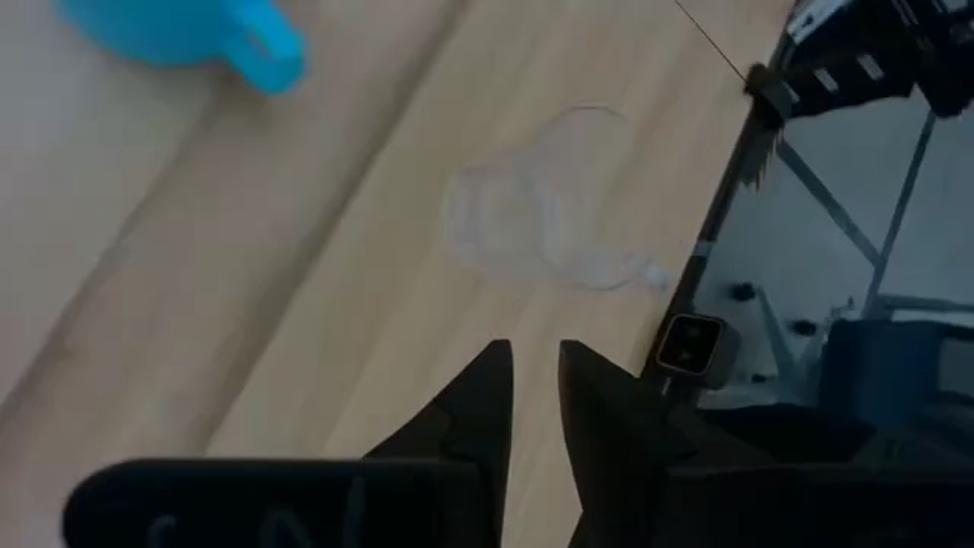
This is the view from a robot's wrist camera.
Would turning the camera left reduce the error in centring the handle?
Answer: yes
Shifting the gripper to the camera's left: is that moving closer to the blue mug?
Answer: yes
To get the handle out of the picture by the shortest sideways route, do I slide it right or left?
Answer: left
